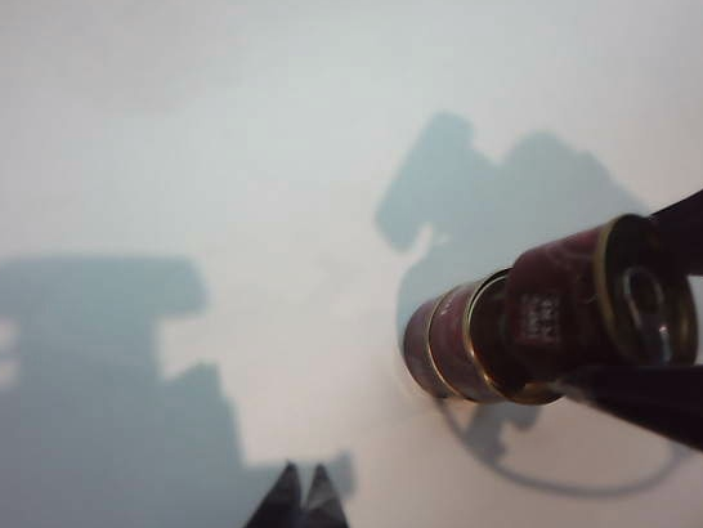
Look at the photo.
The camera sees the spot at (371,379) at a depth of 0.286 metres.
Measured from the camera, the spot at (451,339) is 0.232 metres away.
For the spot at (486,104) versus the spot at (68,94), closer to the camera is the spot at (68,94).
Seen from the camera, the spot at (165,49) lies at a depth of 0.294 metres.
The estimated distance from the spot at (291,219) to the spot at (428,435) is 0.126 metres.
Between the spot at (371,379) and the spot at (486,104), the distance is 0.168 metres.
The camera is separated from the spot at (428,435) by 0.287 metres.
